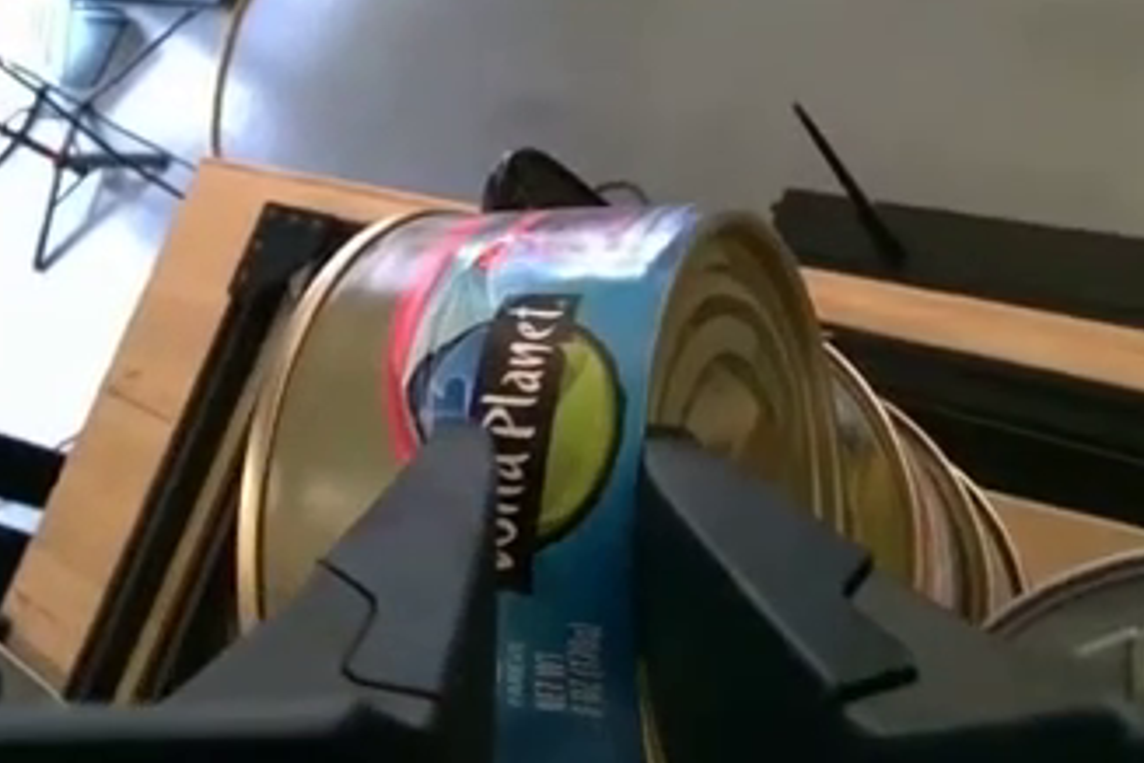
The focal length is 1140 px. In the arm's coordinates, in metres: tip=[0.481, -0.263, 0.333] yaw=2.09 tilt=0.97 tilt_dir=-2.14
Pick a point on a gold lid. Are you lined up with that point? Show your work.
Gold lid: pixel (750, 397)
Spot straight below the gripper: (577, 471)
Error right in the picture ≈ 0.011 m
Error up in the picture ≈ 0.011 m
Picture right, in the arm's axes = (cos(yaw), sin(yaw)) = (cos(2.09), sin(2.09)) = (-0.496, 0.868)
Picture up, in the arm's axes = (-sin(yaw), cos(yaw)) = (-0.868, -0.496)
Move = error right × picture right + error up × picture up = 0.011 × (-0.496, 0.868) + 0.011 × (-0.868, -0.496) = (-0.015, 0.004) m
New position = tip + move = (0.481, -0.263) + (-0.015, 0.004) = (0.466, -0.259) m
Distance to move = √((-0.015)² + 0.004²) = 0.016 m
Lined up (within 0.02 m)? 0.016 < 0.02, so yes
